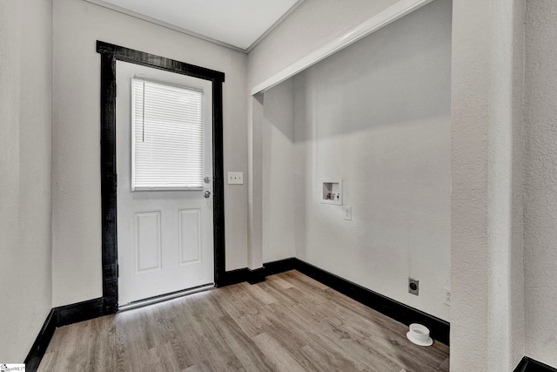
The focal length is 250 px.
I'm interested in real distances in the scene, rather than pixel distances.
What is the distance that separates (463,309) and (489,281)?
0.16 m

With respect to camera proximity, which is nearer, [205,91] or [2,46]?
[2,46]

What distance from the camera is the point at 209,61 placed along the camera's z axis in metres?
2.52

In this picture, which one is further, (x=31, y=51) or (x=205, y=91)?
(x=205, y=91)

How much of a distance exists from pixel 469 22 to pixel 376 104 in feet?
3.71

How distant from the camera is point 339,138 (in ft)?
8.16

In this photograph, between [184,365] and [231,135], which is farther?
[231,135]

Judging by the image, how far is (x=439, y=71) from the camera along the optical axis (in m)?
1.70

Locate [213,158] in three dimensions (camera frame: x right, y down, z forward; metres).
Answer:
(-0.65, -0.28, 2.54)

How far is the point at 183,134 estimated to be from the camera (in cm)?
239

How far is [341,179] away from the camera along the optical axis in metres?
2.46

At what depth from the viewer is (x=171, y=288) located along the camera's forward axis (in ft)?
7.71

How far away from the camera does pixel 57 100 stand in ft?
6.11

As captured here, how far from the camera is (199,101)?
248 centimetres

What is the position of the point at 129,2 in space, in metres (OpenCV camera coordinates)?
(-1.17, -1.44, 2.00)

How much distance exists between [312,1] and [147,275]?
2.59 meters

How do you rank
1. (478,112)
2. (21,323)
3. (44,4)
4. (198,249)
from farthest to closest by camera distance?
(198,249) → (44,4) → (21,323) → (478,112)

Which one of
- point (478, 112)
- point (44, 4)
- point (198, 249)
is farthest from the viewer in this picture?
point (198, 249)

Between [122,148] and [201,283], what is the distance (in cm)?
143

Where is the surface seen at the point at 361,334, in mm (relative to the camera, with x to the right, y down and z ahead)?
(580, 1038, 1778)

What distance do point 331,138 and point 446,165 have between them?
112 cm

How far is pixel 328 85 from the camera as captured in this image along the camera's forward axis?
2.62m

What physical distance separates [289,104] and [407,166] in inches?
65.3
